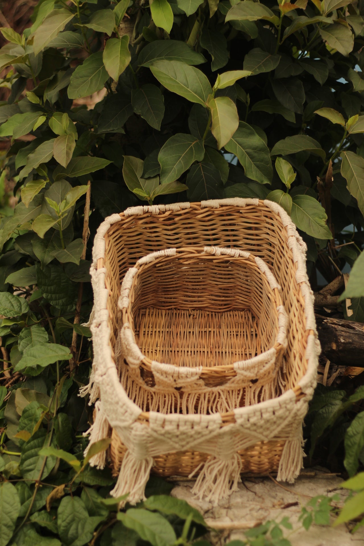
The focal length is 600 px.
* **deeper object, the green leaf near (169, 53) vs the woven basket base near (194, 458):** green leaf
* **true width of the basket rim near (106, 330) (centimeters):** 33
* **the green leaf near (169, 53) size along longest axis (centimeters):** 11
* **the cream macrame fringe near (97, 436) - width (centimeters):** 4
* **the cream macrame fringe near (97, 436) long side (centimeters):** 10
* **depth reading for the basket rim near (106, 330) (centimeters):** 88
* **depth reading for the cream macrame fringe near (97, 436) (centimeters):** 89
